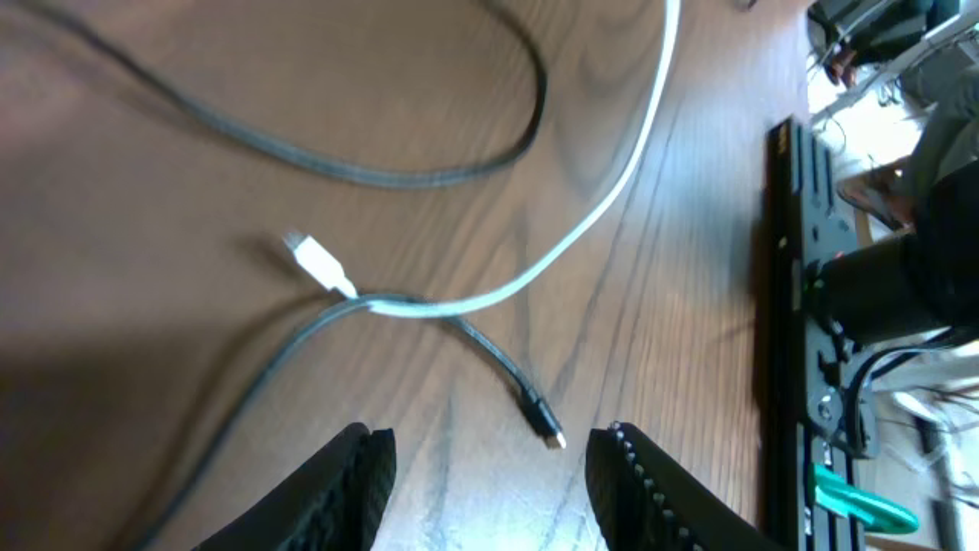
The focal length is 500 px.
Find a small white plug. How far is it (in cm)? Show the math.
Position in the image: (314, 259)
Edge pixels: (290, 234), (353, 297)
Size in the image = sqrt((353 - 290)^2 + (297 - 234)^2) = 89 px
Physical size: about 3.8 cm
Depth = focal length * physical size / size in the image = 500 * 3.8 / 89 = 21.3 cm
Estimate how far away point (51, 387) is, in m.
0.157
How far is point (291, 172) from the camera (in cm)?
22.3
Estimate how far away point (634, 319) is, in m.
0.293
